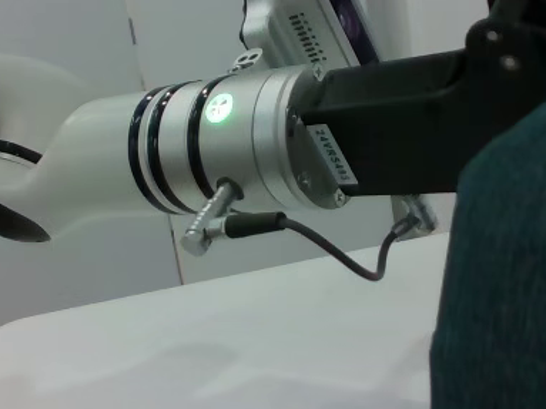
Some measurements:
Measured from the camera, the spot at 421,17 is 1070 millimetres away.
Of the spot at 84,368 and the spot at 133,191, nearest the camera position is the spot at 133,191.
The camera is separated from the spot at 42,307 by 1275 millimetres.
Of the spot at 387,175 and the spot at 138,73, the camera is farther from the spot at 138,73.
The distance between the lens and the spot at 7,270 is 1252 millimetres.
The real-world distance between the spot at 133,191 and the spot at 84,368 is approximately 191 millimetres.
